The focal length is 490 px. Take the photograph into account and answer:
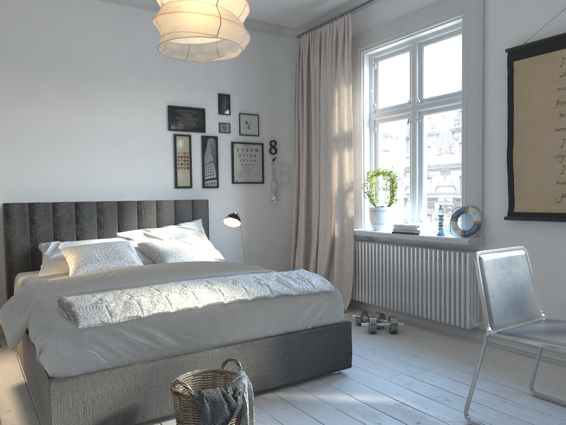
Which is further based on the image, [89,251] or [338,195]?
[338,195]

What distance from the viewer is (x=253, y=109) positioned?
501 cm

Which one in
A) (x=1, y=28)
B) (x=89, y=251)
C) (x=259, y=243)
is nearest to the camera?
(x=89, y=251)

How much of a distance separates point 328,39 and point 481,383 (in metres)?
3.22

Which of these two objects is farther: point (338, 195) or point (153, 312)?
point (338, 195)

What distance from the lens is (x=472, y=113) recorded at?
3513 mm

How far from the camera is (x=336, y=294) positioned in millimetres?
2896

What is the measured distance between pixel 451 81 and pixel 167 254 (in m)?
2.57

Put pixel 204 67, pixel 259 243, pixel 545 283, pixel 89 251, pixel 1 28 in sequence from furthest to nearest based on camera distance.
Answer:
pixel 259 243 → pixel 204 67 → pixel 1 28 → pixel 89 251 → pixel 545 283

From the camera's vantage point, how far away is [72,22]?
13.3 feet

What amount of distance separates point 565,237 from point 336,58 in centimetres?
247

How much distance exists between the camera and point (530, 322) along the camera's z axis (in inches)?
93.8

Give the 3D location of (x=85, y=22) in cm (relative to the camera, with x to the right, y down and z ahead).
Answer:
(-165, -167, 411)

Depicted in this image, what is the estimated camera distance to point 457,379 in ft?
9.24

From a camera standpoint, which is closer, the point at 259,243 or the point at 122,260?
the point at 122,260

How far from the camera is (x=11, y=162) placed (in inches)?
152

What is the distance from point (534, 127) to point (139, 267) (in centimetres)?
271

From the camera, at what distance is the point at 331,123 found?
4.46 m

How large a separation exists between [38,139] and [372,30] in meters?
2.96

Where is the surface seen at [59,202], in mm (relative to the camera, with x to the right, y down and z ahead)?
(-1776, -148, 3893)

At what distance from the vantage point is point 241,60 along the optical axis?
4.92m

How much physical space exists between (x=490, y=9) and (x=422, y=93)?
2.69ft

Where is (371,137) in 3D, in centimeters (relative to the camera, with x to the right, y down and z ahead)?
(82, -77, 452)
